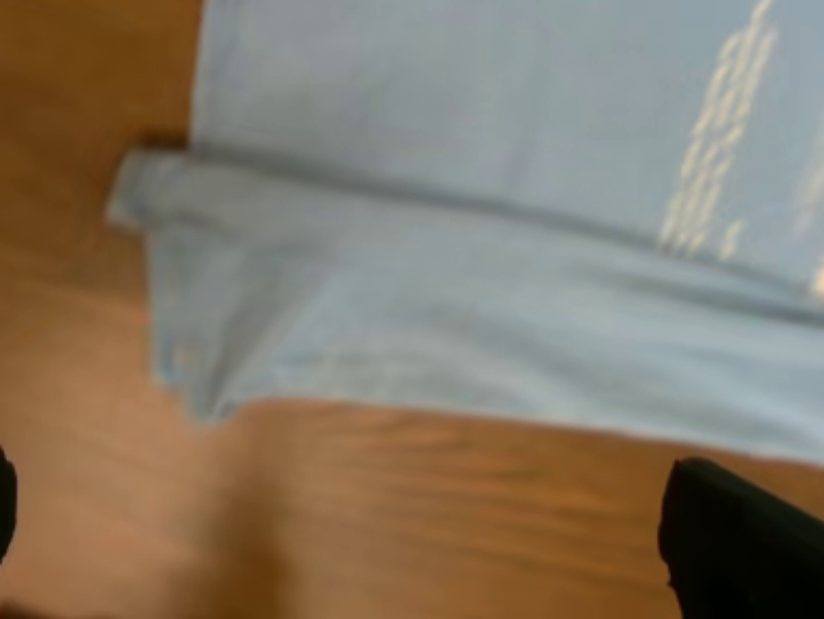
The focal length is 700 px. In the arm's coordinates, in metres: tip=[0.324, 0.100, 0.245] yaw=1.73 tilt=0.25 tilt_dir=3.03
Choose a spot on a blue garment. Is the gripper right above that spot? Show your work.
Blue garment: at (592, 184)
Where the gripper would land: (304, 194)
Gap right in the picture: about 0.146 m
Gap up in the picture: about 0.005 m
Picture right, in the arm's axes = (cos(yaw), sin(yaw)) = (cos(1.73), sin(1.73)) = (-0.159, 0.987)
Picture up, in the arm's axes = (-sin(yaw), cos(yaw)) = (-0.987, -0.159)
Move = gap right * picture right + gap up * picture up = 0.146 * (-0.159, 0.987) + 0.005 * (-0.987, -0.159) = (-0.028, 0.143) m
New position = tip + move = (0.324, 0.100) + (-0.028, 0.143) = (0.296, 0.243) m
Distance to move = sqrt((-0.028)^2 + 0.143^2) = 0.146 m
Lined up (within 0.02 m)? 0.146 >= 0.02, so no
